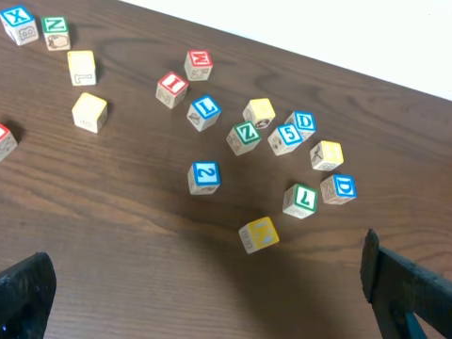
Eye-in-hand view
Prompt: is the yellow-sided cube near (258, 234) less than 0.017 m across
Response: nope

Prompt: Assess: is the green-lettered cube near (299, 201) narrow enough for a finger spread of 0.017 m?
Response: nope

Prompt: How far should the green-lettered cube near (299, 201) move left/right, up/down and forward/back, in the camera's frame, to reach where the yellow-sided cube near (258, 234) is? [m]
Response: 0.056 to the left, 0.034 down and 0.031 back

